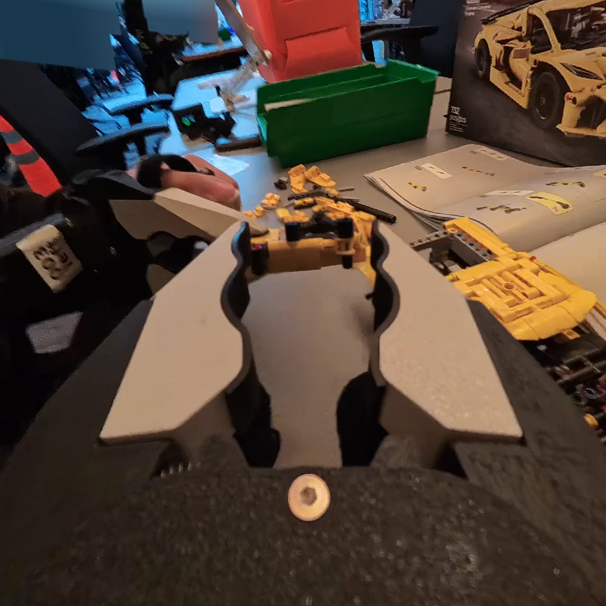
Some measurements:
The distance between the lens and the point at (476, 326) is 83 millimeters.
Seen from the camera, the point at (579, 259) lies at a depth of 263 millimeters.
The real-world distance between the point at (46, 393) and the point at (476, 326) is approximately 321 millimeters.
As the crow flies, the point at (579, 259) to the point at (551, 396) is 265 millimeters.
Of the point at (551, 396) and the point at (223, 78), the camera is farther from the point at (223, 78).
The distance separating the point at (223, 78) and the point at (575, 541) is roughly 1808 millimeters.
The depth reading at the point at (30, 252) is 218 millimeters.
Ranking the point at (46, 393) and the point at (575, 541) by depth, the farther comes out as the point at (46, 393).
